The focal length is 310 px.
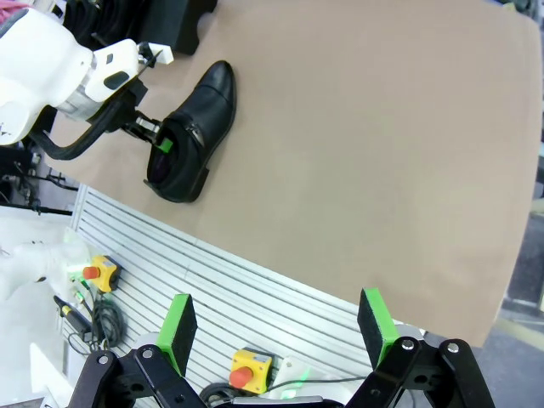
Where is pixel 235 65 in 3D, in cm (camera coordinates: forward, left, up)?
(55.0, 6.9, 27.9)

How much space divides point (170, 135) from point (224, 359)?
0.503 meters

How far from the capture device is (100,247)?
83.3 cm

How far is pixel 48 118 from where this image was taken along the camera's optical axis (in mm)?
1568

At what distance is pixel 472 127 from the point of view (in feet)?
1.290

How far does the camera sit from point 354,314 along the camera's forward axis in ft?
1.845

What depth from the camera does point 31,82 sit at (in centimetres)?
25.1

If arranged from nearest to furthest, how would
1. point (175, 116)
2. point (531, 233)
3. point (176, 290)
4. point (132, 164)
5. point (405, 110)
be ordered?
1. point (405, 110)
2. point (175, 116)
3. point (132, 164)
4. point (176, 290)
5. point (531, 233)

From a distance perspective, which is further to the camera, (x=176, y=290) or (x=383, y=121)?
(x=176, y=290)

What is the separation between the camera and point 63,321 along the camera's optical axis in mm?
875

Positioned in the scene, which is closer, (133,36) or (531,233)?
(133,36)

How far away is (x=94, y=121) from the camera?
1.124ft

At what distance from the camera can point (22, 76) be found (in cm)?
24.0

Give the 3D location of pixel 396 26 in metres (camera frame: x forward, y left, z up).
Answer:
(0.443, -0.218, 0.321)

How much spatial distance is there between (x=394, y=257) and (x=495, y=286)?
168mm

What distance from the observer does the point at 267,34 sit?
1.742ft

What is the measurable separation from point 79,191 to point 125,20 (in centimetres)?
60.6

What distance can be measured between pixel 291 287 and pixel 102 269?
0.518m

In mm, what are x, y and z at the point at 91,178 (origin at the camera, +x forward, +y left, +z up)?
(677, 448, 79)

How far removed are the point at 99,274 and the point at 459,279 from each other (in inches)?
32.48

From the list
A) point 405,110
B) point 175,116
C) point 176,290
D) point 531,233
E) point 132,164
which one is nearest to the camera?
point 405,110

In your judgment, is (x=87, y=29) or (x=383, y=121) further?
(x=87, y=29)

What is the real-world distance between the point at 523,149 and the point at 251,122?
1.515 ft
